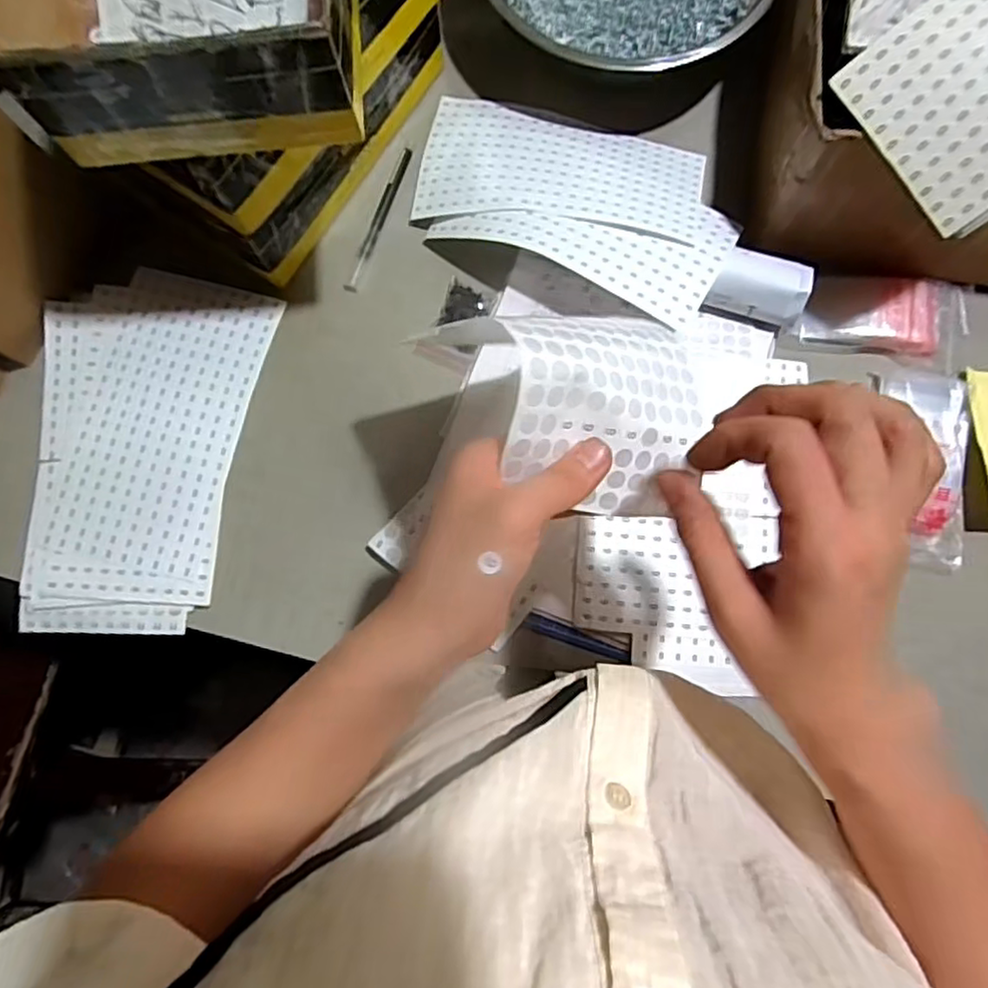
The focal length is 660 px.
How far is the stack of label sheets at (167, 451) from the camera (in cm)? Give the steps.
Edges: (167, 272), (134, 634)
Actual span: about 27.8 cm
Span in the image = sqrt((167 - 134)^2 + (634 - 272)^2) = 364 px
Distance = focal length * actual span / span in the image = 660 * 27.8 / 364 = 50.4 cm
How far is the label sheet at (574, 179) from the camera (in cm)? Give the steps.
Edges: (420, 162), (703, 190)
Actual span: about 22.6 cm
Span in the image = sqrt((703 - 420)^2 + (190 - 162)^2) = 284 px
Distance = focal length * actual span / span in the image = 660 * 22.6 / 284 = 52.5 cm
